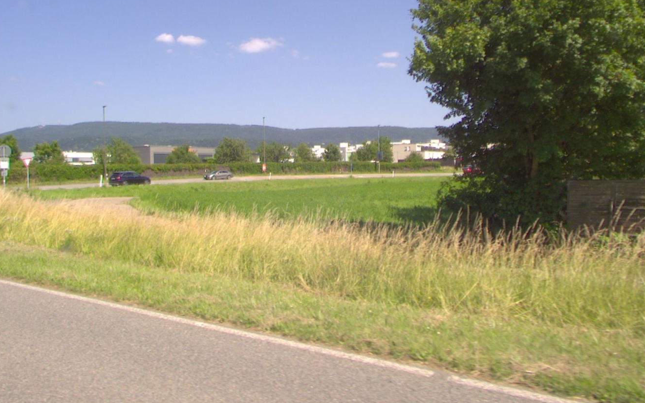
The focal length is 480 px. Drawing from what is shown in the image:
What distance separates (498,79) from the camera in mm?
9947

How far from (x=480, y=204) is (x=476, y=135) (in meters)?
2.00

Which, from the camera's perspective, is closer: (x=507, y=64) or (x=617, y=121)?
(x=507, y=64)

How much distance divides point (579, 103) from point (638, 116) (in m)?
1.10

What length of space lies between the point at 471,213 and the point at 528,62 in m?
5.05

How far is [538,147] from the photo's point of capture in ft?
35.7

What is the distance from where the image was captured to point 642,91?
31.8 feet

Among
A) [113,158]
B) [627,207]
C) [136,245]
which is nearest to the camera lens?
[136,245]

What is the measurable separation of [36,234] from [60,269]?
4329 mm

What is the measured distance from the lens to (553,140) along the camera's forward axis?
1093 cm

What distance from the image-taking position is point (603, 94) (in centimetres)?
937

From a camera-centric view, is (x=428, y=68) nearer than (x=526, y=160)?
Yes

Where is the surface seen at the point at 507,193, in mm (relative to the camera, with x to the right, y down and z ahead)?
(4857, -223, 12746)

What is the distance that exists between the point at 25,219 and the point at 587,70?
13137mm

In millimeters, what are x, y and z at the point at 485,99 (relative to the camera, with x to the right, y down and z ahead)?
(3790, -2290, 11196)

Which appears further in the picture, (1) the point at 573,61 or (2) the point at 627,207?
(2) the point at 627,207

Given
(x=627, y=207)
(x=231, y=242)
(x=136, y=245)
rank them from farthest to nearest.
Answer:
(x=627, y=207) > (x=136, y=245) > (x=231, y=242)

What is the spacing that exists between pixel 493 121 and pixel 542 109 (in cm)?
135

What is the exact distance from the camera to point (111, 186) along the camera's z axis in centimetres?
4553

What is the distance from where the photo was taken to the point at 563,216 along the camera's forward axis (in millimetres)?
12473

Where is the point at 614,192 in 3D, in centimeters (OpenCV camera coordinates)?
(711, -22, 1192)

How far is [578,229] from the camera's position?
12352 mm

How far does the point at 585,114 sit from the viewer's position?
11785 millimetres
